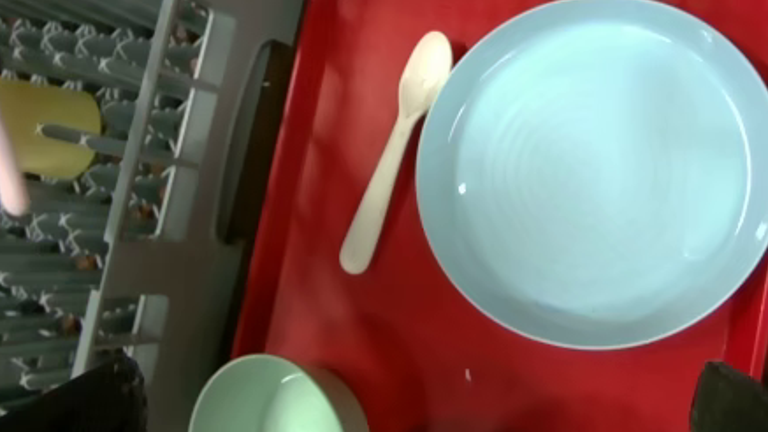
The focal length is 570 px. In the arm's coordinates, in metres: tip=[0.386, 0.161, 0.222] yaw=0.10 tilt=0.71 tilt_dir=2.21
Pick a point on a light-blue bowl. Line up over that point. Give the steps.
Light-blue bowl: at (601, 164)
Where the gripper would land: (593, 311)
Offset right in the picture ~ 0.008 m
Offset up in the picture ~ 0.077 m
Picture right, in the arm's axes = (cos(yaw), sin(yaw)) = (cos(0.10), sin(0.10)) = (0.995, 0.100)
Picture up, in the arm's axes = (-sin(yaw), cos(yaw)) = (-0.100, 0.995)
Move = offset right * picture right + offset up * picture up = 0.008 * (0.995, 0.100) + 0.077 * (-0.100, 0.995) = (0.000, 0.077) m
Target = tip + move = (0.386, 0.161) + (0.000, 0.077) = (0.386, 0.238) m
Distance to move = sqrt(0.000**2 + 0.077**2) = 0.077 m
Lined up already (within 0.02 m)? 0.077 >= 0.02, so no
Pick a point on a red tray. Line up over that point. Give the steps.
Red tray: at (477, 397)
Where the gripper would land: (593, 311)
Offset right in the picture ~ -0.066 m
Offset up in the picture ~ -0.050 m
Picture right, in the arm's axes = (cos(yaw), sin(yaw)) = (cos(0.10), sin(0.10)) = (0.995, 0.100)
Picture up, in the arm's axes = (-sin(yaw), cos(yaw)) = (-0.100, 0.995)
Move = offset right * picture right + offset up * picture up = -0.066 * (0.995, 0.100) + (-0.050) * (-0.100, 0.995) = (-0.061, -0.056) m
Target = tip + move = (0.386, 0.161) + (-0.061, -0.056) = (0.325, 0.105) m
Distance to move = sqrt((-0.061)**2 + (-0.056)**2) = 0.083 m
Lined up already (within 0.02 m)? 0.083 >= 0.02, so no
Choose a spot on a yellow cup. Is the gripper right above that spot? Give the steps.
Yellow cup: at (34, 106)
Where the gripper would land: (593, 311)
Offset right in the picture ~ -0.379 m
Offset up in the picture ~ 0.139 m
Picture right, in the arm's axes = (cos(yaw), sin(yaw)) = (cos(0.10), sin(0.10)) = (0.995, 0.100)
Picture up, in the arm's axes = (-sin(yaw), cos(yaw)) = (-0.100, 0.995)
Move = offset right * picture right + offset up * picture up = -0.379 * (0.995, 0.100) + 0.139 * (-0.100, 0.995) = (-0.391, 0.100) m
Target = tip + move = (0.386, 0.161) + (-0.391, 0.100) = (-0.005, 0.261) m
Distance to move = sqrt((-0.391)**2 + 0.100**2) = 0.404 m
Lined up (within 0.02 m)? 0.404 >= 0.02, so no
